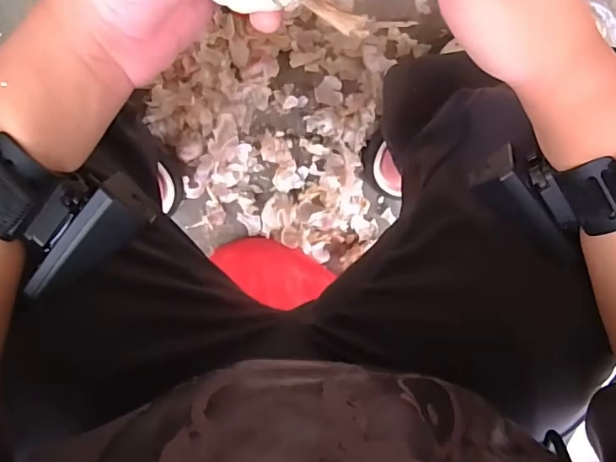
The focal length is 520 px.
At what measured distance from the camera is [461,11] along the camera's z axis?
6.85 inches

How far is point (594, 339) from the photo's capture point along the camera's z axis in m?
0.298

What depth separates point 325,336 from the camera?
388 mm

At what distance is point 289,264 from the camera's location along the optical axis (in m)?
0.706

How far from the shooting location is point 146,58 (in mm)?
199

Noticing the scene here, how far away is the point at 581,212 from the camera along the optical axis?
8.55 inches

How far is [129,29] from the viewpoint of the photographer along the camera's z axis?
180mm
